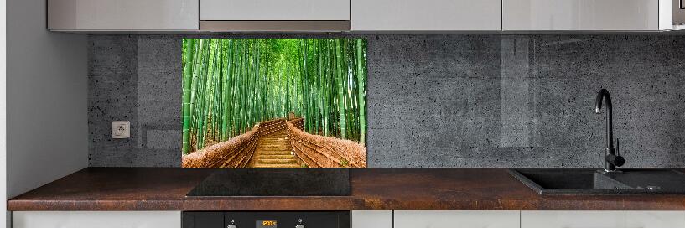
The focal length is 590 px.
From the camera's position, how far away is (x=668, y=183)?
2.20 meters

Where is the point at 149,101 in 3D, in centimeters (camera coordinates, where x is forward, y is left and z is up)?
(253, 82, 5)

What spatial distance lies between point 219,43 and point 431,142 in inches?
39.2

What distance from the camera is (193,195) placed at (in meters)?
1.87

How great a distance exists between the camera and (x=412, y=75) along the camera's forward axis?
250cm

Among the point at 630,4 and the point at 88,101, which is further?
the point at 88,101

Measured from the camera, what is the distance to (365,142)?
2.51 meters

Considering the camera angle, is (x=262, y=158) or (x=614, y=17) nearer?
(x=614, y=17)

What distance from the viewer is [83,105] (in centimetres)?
249

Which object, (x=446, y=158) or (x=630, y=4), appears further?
(x=446, y=158)

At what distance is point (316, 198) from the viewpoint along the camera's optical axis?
6.01 feet

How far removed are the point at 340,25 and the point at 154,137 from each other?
38.9 inches

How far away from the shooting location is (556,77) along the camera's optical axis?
2483 mm

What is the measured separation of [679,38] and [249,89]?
182 cm

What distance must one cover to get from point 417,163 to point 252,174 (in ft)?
2.28

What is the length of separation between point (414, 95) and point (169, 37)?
1067mm

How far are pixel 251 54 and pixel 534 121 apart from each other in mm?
1232

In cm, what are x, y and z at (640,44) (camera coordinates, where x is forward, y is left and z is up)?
(247, -126, 29)

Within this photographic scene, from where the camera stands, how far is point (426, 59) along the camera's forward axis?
8.20 feet

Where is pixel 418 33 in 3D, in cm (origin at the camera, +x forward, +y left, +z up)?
(225, -29, 31)

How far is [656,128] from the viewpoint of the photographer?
248 centimetres
